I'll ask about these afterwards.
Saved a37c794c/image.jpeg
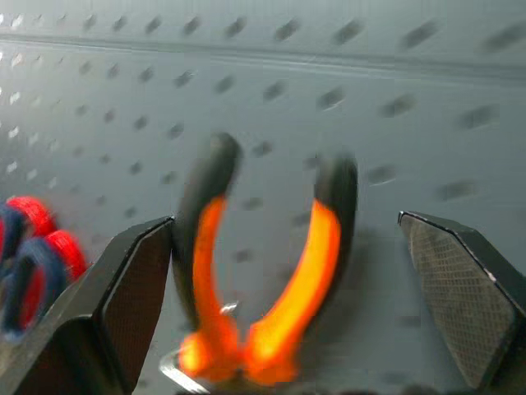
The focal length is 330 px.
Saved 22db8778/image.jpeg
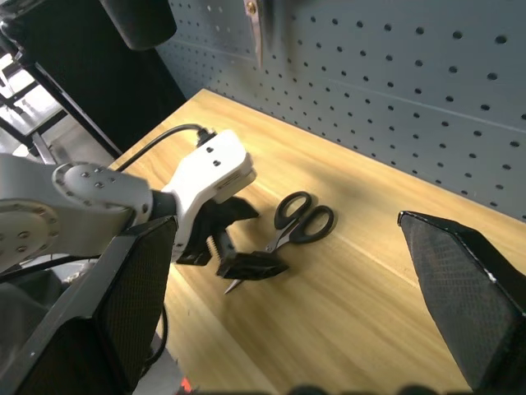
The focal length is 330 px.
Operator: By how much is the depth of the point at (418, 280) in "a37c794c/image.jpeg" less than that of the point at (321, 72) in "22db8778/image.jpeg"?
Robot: 21.4 cm.
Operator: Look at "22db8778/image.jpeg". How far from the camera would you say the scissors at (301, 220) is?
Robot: 34.1 cm.
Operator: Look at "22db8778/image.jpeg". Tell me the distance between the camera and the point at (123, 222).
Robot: 22.8 cm.
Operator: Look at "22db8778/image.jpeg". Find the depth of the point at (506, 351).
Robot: 6.1 cm.
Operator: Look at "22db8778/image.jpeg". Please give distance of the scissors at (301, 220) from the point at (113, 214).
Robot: 18.9 cm.
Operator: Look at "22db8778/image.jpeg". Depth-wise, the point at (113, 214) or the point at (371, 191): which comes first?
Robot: The point at (113, 214).
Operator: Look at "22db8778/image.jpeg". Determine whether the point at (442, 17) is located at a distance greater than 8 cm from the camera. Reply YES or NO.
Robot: YES.
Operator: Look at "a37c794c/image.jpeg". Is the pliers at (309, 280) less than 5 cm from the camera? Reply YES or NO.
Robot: NO.
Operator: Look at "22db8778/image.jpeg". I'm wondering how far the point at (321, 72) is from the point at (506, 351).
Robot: 29.8 cm.
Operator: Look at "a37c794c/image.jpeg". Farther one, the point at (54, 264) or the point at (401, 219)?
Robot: The point at (54, 264).
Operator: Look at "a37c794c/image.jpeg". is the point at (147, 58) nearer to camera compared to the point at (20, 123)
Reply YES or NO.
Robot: YES.
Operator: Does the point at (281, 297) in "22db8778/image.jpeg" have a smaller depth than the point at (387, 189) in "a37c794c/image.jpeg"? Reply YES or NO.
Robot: NO.
